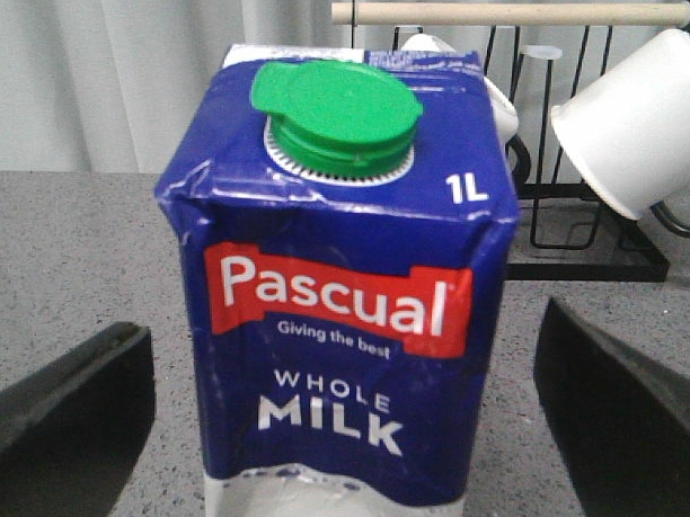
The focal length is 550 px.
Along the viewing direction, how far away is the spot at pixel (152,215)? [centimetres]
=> 48.1 centimetres
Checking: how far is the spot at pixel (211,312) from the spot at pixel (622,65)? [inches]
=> 12.8 inches
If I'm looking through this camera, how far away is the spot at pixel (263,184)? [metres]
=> 0.108 metres
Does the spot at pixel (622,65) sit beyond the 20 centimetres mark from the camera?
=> yes
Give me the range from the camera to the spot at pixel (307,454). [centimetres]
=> 14.3 centimetres
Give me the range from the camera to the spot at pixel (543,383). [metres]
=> 0.099 metres
